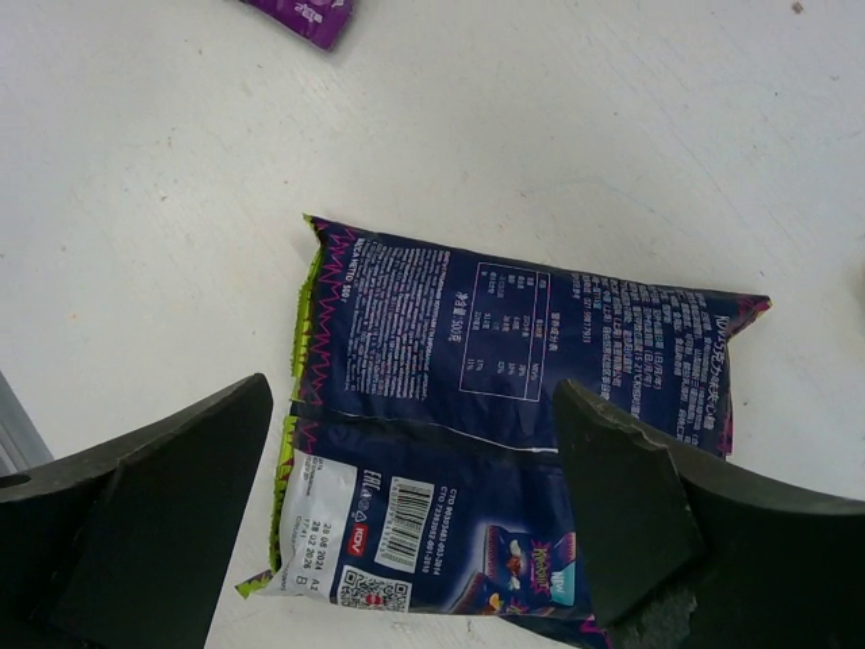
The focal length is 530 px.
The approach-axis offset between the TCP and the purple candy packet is 24 cm.
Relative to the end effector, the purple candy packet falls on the left.
